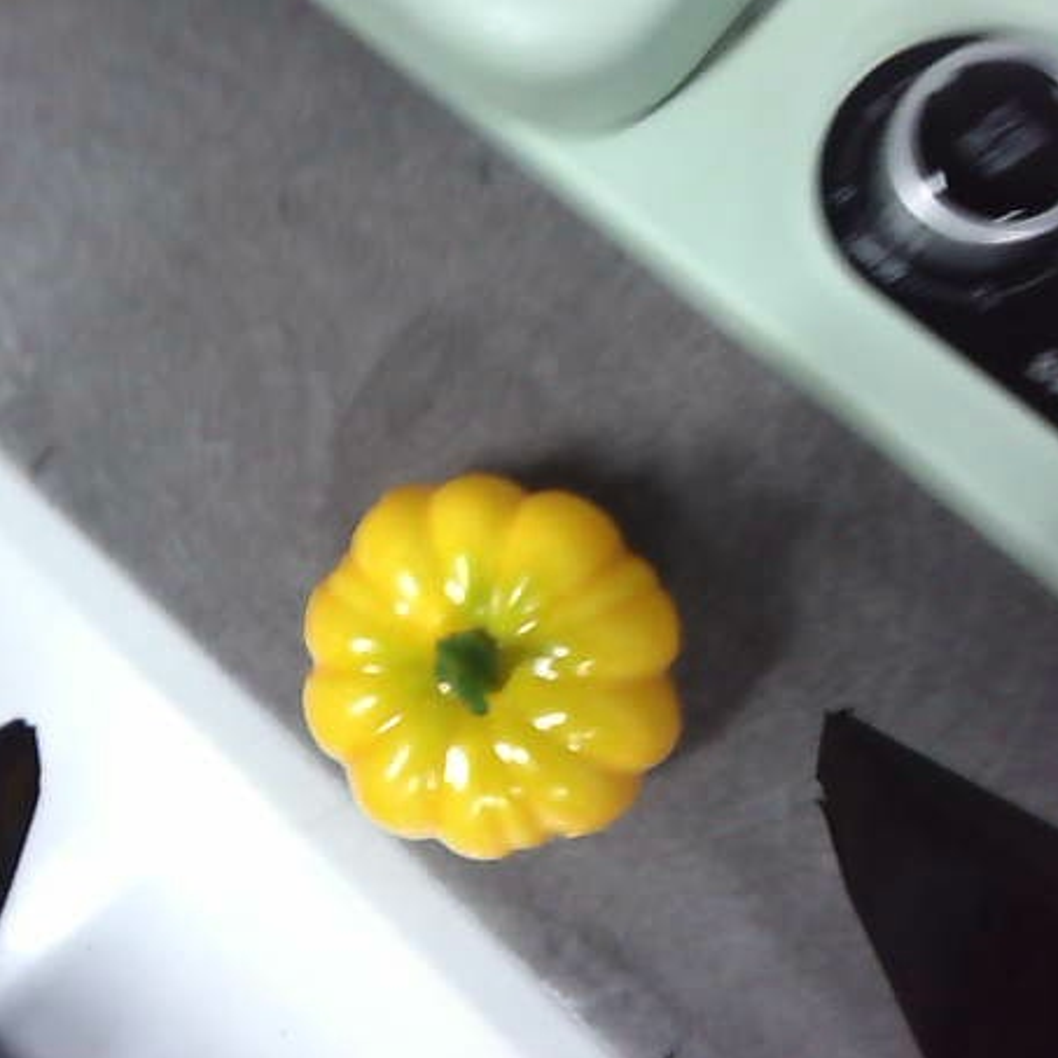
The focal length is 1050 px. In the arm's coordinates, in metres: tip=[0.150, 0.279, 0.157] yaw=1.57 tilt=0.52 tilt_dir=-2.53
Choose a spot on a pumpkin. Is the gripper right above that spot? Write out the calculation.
Pumpkin: at (491, 664)
Going straight down, the gripper lands at: (563, 676)
Offset right in the picture ≈ -0.014 m
Offset up in the picture ≈ 0.002 m
Picture right, in the arm's axes = (cos(yaw), sin(yaw)) = (cos(1.57), sin(1.57)) = (0.001, 1.000)
Picture up, in the arm's axes = (-sin(yaw), cos(yaw)) = (-1.000, 0.001)
Move = offset right × picture right + offset up × picture up = -0.014 × (0.001, 1.000) + 0.002 × (-1.000, 0.001) = (-0.002, -0.014) m
New position = tip + move = (0.150, 0.279) + (-0.002, -0.014) = (0.148, 0.265) m
Distance to move = √((-0.002)² + (-0.014)²) = 0.014 m
Lined up (within 0.02 m)? 0.014 < 0.02, so yes
